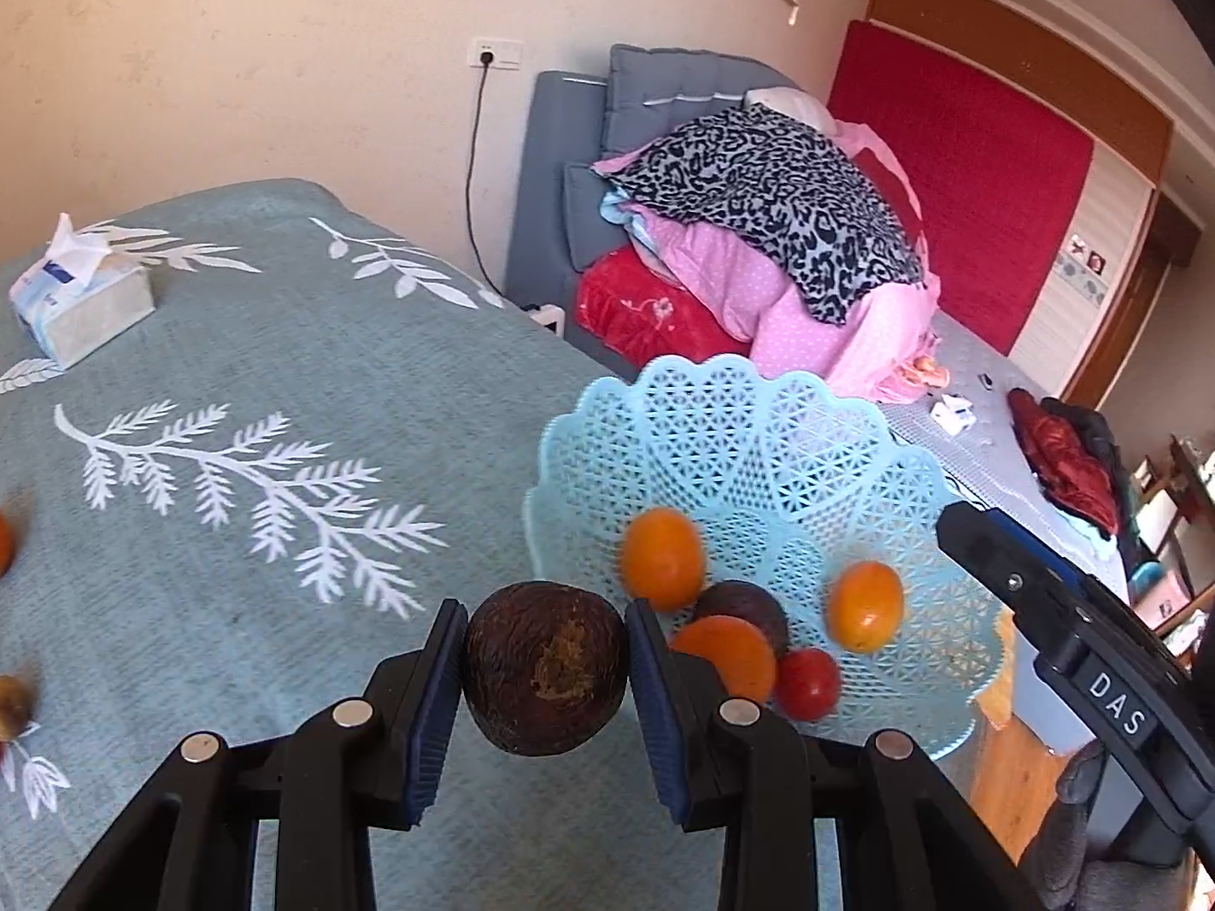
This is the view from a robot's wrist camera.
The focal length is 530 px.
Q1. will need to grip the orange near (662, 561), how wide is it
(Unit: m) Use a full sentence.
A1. The orange near (662, 561) measures 0.035 m across.

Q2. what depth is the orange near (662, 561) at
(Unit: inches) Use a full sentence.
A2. The estimated depth of the orange near (662, 561) from the camera is 7.9 in.

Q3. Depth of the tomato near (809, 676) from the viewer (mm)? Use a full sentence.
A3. Seen from the camera, the tomato near (809, 676) lies at a depth of 169 mm.

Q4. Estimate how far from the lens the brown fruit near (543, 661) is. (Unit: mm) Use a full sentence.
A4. In this image, the depth of the brown fruit near (543, 661) is roughly 101 mm.

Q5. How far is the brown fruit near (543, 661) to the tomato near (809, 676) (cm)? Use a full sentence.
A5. A straight line from the brown fruit near (543, 661) to the tomato near (809, 676) would be 12.5 cm long.

